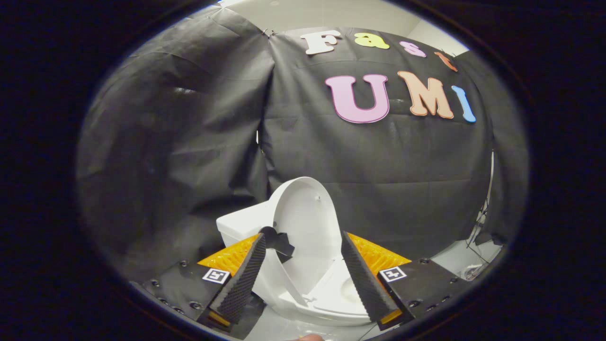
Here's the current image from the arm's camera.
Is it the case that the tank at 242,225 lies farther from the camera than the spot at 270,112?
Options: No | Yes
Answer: No
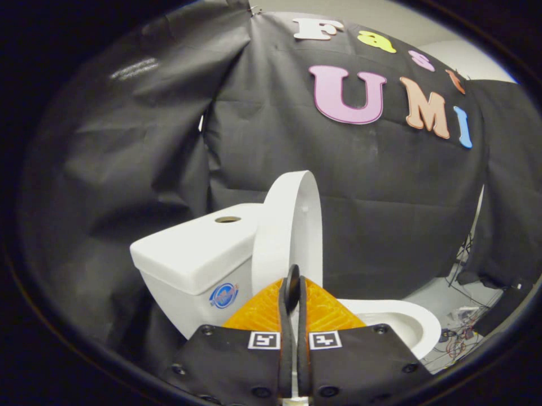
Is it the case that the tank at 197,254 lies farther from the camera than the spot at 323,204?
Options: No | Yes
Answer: No
